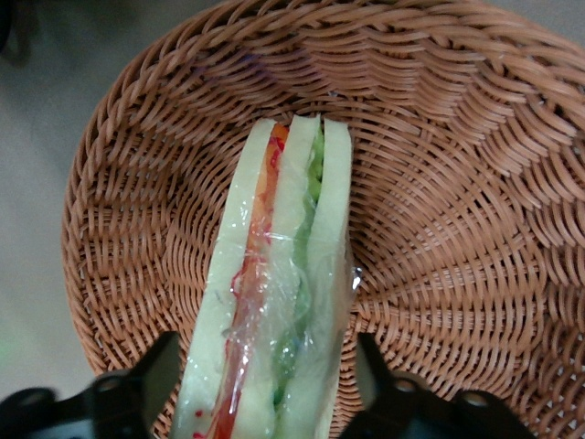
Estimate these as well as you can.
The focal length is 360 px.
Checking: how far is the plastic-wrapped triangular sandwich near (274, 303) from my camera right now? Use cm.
From where the picture was taken, the plastic-wrapped triangular sandwich near (274, 303) is about 12 cm away.
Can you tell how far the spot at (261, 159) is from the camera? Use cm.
The distance from the camera to the spot at (261, 159) is 14 cm.
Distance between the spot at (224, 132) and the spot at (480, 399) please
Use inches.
In the real scene, the spot at (224, 132) and the spot at (480, 399) are separated by 6 in, point to point.
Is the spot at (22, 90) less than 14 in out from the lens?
yes
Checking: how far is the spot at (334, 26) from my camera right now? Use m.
From the viewpoint of this photo, the spot at (334, 26) is 0.13 m away.
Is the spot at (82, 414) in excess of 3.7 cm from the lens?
yes
